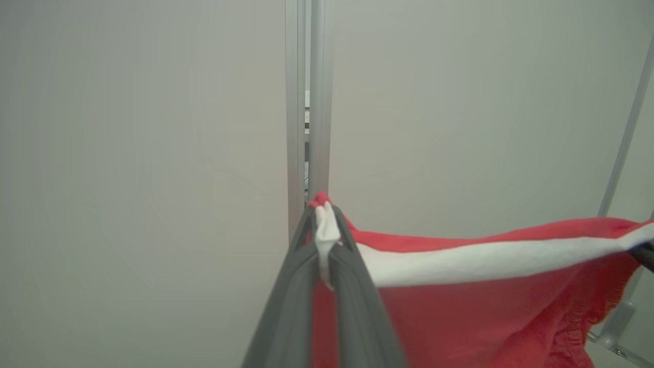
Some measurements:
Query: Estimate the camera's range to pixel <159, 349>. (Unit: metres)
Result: 0.419 meters
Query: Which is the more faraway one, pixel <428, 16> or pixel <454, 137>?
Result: Pixel <454, 137>
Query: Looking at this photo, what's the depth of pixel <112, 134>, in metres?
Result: 0.315 meters
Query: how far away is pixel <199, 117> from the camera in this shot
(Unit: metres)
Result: 0.348 meters
